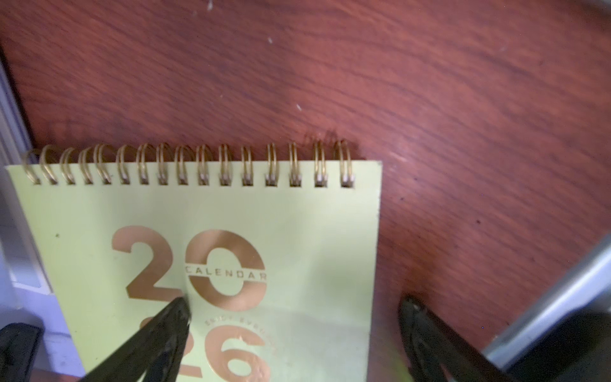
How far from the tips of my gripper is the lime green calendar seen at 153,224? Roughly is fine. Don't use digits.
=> Three inches
